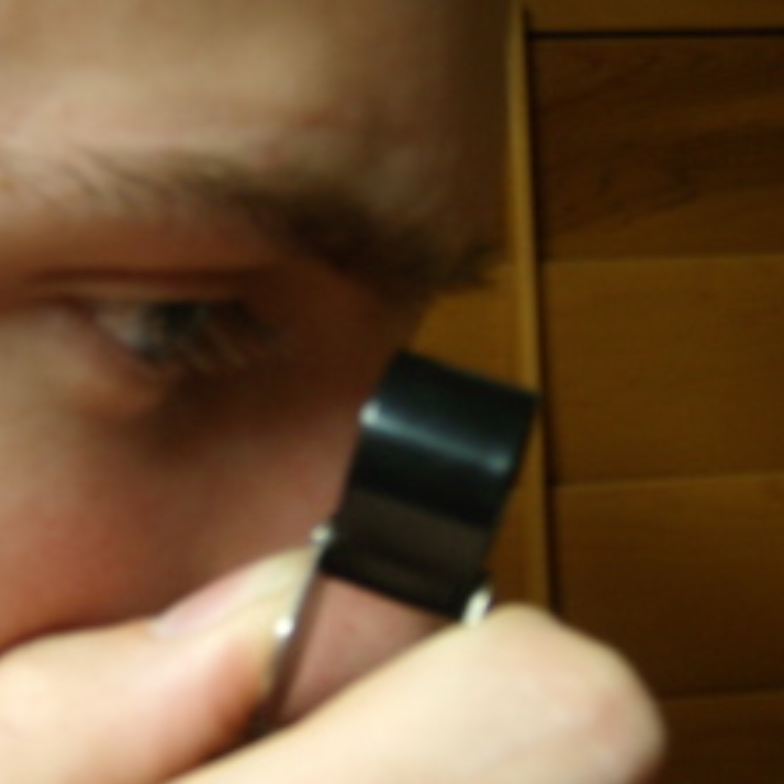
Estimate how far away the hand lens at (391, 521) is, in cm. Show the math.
Endpoints: (403, 352), (272, 729)
True span ≈ 4.1 cm
Span in the image = √((403 − 272)² + (729 − 352)²) = 399 px
Focal length ≈ 1540 px
Distance = focal length × true span / span in the image = 1540 × 4.1 / 399 = 15.8 cm
